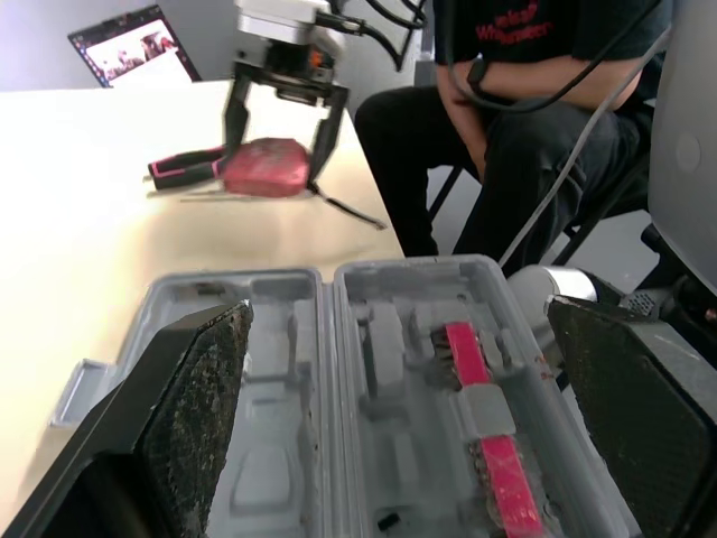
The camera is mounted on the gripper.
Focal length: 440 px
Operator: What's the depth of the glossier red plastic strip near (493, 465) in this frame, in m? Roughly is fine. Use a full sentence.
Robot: Along the camera's viewing axis, the glossier red plastic strip near (493, 465) is 0.20 m out.
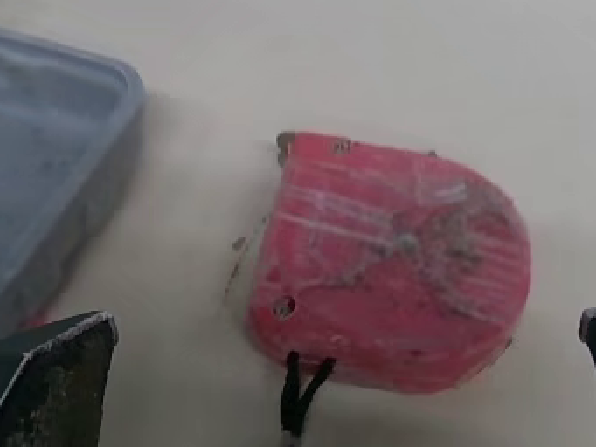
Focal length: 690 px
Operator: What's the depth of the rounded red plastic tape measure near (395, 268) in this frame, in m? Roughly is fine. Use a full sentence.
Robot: Along the camera's viewing axis, the rounded red plastic tape measure near (395, 268) is 0.15 m out.
